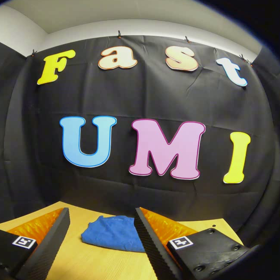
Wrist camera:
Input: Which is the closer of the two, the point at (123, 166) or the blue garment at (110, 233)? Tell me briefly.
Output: Going with the blue garment at (110, 233).
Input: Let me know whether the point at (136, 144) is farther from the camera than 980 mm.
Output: No
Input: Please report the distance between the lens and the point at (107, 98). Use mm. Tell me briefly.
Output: Somewhere near 656 mm.
